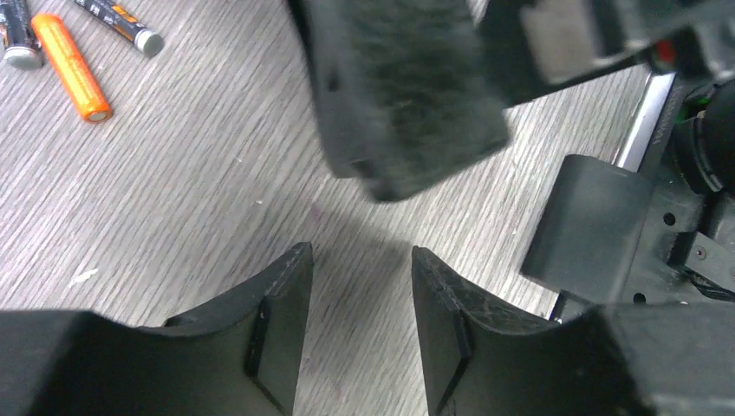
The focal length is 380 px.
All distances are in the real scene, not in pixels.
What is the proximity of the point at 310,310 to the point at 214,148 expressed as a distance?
0.253ft

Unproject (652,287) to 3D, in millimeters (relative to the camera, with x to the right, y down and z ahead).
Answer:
(125, 34, 162)

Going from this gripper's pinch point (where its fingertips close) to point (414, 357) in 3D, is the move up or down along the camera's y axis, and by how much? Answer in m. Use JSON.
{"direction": "down", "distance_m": 0.043}

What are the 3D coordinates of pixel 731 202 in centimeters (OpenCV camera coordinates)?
(16.3, -0.3, 16.6)

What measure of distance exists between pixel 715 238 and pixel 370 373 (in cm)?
16.3

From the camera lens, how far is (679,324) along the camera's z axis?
34 millimetres

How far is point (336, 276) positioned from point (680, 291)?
15.2 centimetres

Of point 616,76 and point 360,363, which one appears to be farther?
point 616,76

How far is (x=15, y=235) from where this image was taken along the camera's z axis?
139 mm

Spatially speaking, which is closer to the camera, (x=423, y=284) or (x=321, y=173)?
(x=423, y=284)

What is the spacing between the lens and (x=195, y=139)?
15.3 centimetres

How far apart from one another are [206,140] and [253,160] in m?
0.02

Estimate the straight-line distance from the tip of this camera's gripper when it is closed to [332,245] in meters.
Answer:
0.01

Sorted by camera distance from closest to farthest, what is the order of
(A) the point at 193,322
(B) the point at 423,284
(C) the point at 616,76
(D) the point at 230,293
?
(A) the point at 193,322, (D) the point at 230,293, (B) the point at 423,284, (C) the point at 616,76

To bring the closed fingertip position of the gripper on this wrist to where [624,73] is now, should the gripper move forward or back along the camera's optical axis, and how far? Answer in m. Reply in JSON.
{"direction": "forward", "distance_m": 0.037}

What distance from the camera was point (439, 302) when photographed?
93 mm

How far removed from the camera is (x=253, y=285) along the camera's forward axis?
0.10m

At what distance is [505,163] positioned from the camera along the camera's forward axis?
171 mm

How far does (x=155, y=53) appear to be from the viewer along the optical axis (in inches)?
6.05

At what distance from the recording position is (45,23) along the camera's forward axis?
14.1cm

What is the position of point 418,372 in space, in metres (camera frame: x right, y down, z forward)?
(0.021, 0.067, 0.153)

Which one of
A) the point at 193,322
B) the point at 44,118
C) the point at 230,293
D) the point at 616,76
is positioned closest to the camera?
the point at 193,322

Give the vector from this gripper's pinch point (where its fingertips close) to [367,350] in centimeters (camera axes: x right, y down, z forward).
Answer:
(0.3, 3.9, 0.2)

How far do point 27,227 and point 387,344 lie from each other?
0.477 feet

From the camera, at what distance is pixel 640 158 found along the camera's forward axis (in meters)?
0.18

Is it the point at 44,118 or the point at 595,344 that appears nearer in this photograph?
the point at 595,344

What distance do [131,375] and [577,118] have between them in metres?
0.20
